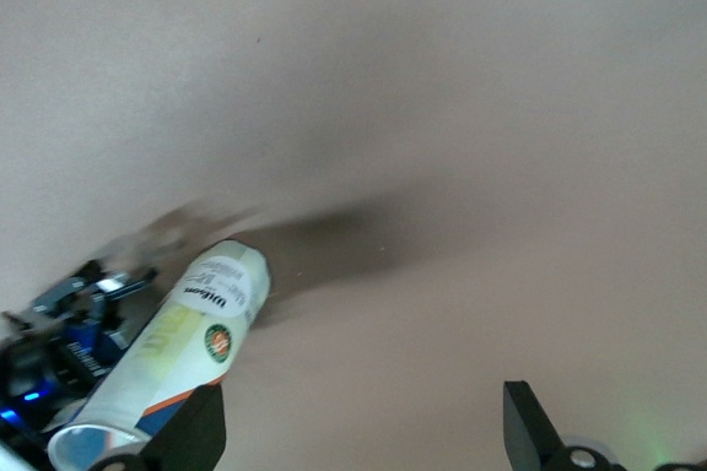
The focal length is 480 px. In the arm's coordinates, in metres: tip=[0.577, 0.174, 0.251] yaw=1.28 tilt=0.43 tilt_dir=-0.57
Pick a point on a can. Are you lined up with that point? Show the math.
Can: at (187, 347)
Where the gripper would land: (416, 135)
Gap right in the picture ≈ -0.150 m
Gap up in the picture ≈ -0.112 m
Picture right, in the arm's axes = (cos(yaw), sin(yaw)) = (cos(1.28), sin(1.28)) = (0.287, 0.958)
Picture up, in the arm's axes = (-sin(yaw), cos(yaw)) = (-0.958, 0.287)
Move = gap right × picture right + gap up × picture up = -0.150 × (0.287, 0.958) + (-0.112) × (-0.958, 0.287) = (0.064, -0.176) m
Target = tip + move = (0.577, 0.174) + (0.064, -0.176) = (0.641, -0.002) m
Distance to move = √(0.064² + (-0.176)²) = 0.187 m
Lined up (within 0.02 m)? 0.187 ≥ 0.02, so no
